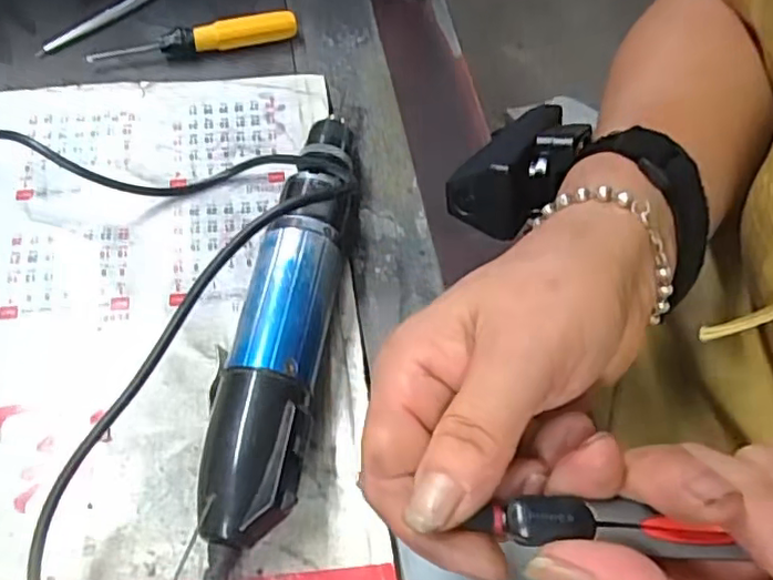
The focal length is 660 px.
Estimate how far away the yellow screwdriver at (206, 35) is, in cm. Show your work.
Edge pixels: (86, 59), (298, 24)
True span across the line of sight ≈ 12.9 cm
Span in the image = √((298 − 86)² + (59 − 24)²) = 215 px
Distance = focal length × true span / span in the image = 660 × 12.9 / 215 = 39.6 cm
